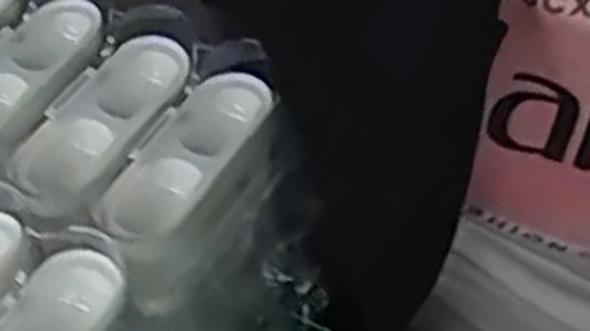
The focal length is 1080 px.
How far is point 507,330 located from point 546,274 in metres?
0.03

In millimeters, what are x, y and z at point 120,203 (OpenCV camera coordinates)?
(-47, 10, 286)

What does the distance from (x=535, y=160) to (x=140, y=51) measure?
0.390 feet

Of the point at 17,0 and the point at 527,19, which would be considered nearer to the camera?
the point at 527,19

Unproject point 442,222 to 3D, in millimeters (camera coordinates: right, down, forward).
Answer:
(42, 16, 312)

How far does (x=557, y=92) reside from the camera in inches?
11.47

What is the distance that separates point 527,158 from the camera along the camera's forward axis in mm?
310

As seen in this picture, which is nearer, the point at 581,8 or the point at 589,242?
the point at 581,8

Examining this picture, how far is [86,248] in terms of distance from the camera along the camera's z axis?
0.27 meters

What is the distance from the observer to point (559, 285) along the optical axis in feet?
1.26

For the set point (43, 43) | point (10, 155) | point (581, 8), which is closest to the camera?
point (581, 8)

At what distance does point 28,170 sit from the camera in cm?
29.7

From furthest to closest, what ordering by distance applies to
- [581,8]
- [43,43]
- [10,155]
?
[43,43] → [10,155] → [581,8]

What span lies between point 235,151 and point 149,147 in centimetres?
2.4

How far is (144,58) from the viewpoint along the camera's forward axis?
0.32 meters

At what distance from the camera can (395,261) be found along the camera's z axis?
31.8 centimetres

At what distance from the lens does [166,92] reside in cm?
31.2

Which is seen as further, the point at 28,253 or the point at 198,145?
the point at 198,145

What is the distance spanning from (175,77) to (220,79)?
0.01 m

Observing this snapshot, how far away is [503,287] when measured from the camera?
0.39 meters

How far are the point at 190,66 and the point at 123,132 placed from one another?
1.11 inches

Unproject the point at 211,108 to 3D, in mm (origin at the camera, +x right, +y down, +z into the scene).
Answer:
(-24, -16, 309)
